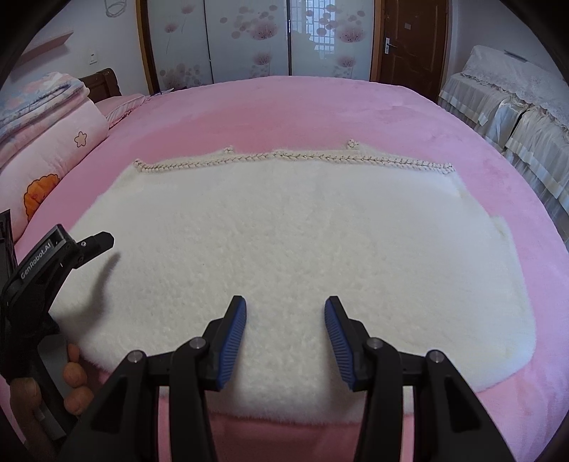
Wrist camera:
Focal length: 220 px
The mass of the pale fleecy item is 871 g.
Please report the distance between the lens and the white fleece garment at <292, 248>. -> 19.5 cm.
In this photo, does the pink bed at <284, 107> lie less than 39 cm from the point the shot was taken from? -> No.
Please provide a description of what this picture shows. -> A black gripper with blue pads is positioned over a pale, fleecy fabric item with a decorative trim, spread out on a pink-covered bed in a room with a brown door in the background.
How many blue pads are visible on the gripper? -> There are two blue pads visible on the gripper.
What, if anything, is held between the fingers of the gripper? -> Nothing is held.
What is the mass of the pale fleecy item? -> 871 g
